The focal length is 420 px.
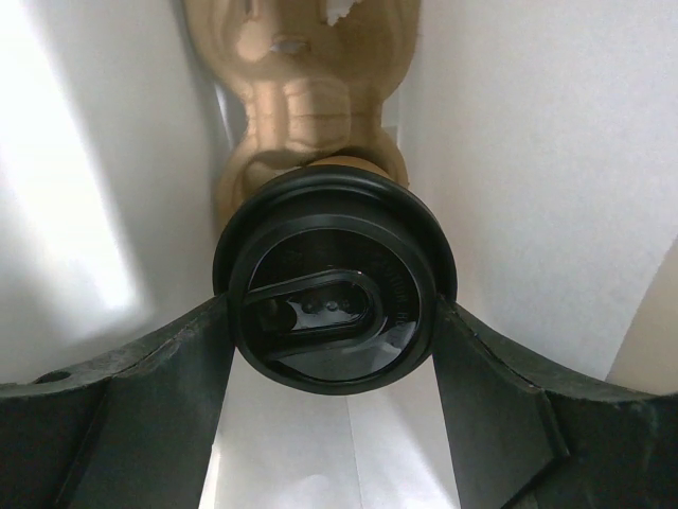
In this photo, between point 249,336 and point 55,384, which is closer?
point 55,384

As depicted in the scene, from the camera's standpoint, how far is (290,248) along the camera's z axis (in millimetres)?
133

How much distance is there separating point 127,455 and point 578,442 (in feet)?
0.249

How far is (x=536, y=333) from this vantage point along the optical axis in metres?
0.157

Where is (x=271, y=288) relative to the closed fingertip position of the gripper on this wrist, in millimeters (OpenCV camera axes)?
(-19, -7, -14)

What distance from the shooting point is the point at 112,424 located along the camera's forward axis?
0.072 meters

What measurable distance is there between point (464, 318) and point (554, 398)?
0.188 ft

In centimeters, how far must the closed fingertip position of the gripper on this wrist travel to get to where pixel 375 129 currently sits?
7.8

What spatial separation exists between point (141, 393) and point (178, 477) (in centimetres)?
3.2

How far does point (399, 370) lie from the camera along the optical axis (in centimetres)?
14.8

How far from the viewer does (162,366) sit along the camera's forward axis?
0.090 metres

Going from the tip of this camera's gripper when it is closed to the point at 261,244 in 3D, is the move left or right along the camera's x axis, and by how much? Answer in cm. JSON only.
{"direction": "left", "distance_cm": 2.1}

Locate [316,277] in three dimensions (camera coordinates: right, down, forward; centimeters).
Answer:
(-1.0, 0.8, 13.4)

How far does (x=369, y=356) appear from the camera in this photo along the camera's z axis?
0.481 feet

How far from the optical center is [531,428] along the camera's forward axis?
0.066m

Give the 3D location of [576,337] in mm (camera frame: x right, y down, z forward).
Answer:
(80, 30, 143)

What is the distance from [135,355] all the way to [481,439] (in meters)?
0.079

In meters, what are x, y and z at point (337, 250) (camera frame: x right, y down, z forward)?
(-0.003, 0.000, 0.132)

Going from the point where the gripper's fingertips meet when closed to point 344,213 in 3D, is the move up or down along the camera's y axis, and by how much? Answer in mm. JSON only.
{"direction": "up", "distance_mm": 30}

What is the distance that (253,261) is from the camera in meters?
0.131

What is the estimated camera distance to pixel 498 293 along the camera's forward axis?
0.550 ft

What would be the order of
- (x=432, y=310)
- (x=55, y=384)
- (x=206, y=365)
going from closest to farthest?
(x=55, y=384)
(x=206, y=365)
(x=432, y=310)

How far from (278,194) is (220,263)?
3.2cm

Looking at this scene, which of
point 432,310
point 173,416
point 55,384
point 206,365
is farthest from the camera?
point 432,310

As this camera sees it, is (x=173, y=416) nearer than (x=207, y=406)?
Yes

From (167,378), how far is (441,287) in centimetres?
9.0

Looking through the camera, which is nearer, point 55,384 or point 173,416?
point 55,384
